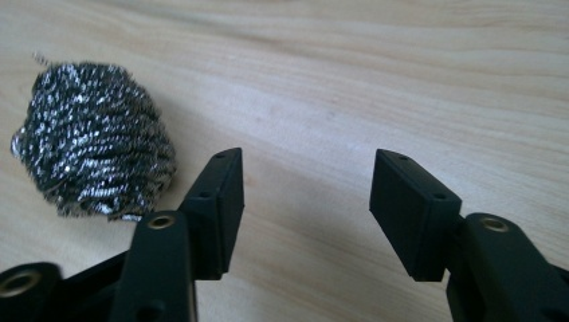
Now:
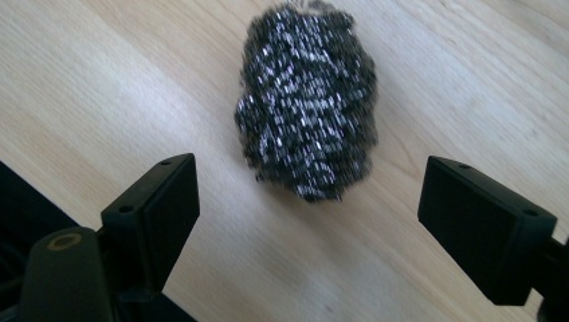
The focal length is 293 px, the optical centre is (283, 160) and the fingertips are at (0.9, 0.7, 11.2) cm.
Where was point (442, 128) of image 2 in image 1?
[257, 136]
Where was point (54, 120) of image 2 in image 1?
out of view
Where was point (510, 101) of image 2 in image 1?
[301, 99]
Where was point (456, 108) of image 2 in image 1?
[261, 117]
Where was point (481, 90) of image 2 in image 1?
[274, 99]
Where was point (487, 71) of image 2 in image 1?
[273, 86]
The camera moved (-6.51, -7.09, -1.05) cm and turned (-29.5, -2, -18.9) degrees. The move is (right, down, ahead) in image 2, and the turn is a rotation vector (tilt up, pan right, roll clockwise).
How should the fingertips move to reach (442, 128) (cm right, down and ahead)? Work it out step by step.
Match in image 1: (257, 136)
Lens distortion: small
Corrected for the turn = (257, 136) rotated by (29.5, 2, 18.9) degrees = (303, -43)
Parallax in y = -43 − 128 = -171 px
Pixels from centre = -43 − 160 = -203 px
Depth = (focal length × move down − pixels from centre × move ahead) ÷ parallax = (293 × (-7.09) − (-203) × (-1.05)) ÷ (-171) = (-2077.37 − 213.15) ÷ (-171) = -2290.52 ÷ (-171) = 13.4 cm
Right of the camera = (x − centre x) × depth ÷ focal length = (442 − 283) × 13.4 ÷ 293 = 7.3 cm
Down from the camera = (y − centre y) × depth ÷ focal length = (128 − 160) × 13.4 ÷ 293 = -1.5 cm
Offset = (right, down, depth) − fingertips = (7.3, -1.5, 13.4) − (0.9, 0.7, 11.2) = (6.4, -2.2, 2.2) cm
Is that point where the fingertips would close? no
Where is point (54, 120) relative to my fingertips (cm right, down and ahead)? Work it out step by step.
Match in image 1: out of view, so can't triangulate
Depth by eye ≈ 14.6 cm
Right of the camera ≈ -11.6 cm
Down from the camera ≈ -2.1 cm
Offset = (right, down, depth) − fingertips = (-11.6, -2.1, 14.6) − (0.9, 0.7, 11.2) = (-12.5, -2.8, 3.4) cm
Is that point where the fingertips would close? no
